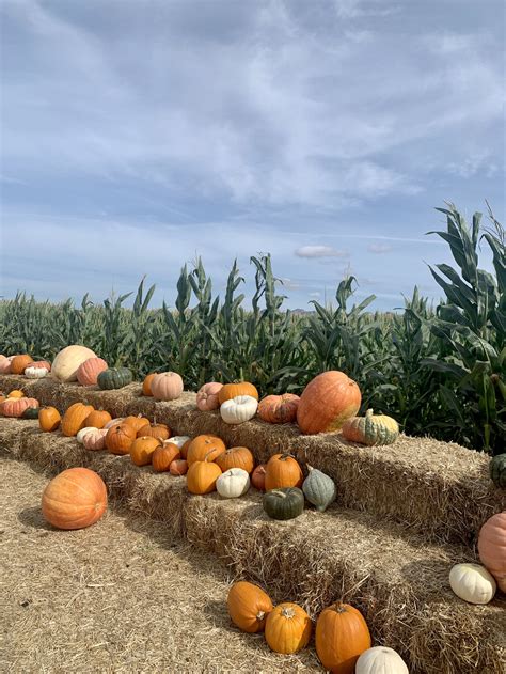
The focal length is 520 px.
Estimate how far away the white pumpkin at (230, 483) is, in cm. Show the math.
Edges: (215, 483), (250, 483)
Actual size ≈ 28.7 cm
Size in the image = 250 - 215 = 35 px
Depth = focal length * actual size / size in the image = 520 * 28.7 / 35 = 426.4 cm
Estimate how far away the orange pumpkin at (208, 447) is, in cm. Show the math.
Edges: (187, 449), (226, 449)
Actual size ≈ 36.4 cm
Size in the image = 226 - 187 = 39 px
Depth = focal length * actual size / size in the image = 520 * 36.4 / 39 = 485.3 cm
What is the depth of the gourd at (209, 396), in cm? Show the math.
Edges: (209, 382), (209, 411)
Actual size ≈ 30.8 cm
Size in the image = 411 - 382 = 29 px
Depth = focal length * actual size / size in the image = 520 * 30.8 / 29 = 552.3 cm
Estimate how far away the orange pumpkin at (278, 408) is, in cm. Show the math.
Edges: (257, 408), (297, 408)
Actual size ≈ 37.3 cm
Size in the image = 297 - 257 = 40 px
Depth = focal length * actual size / size in the image = 520 * 37.3 / 40 = 484.9 cm
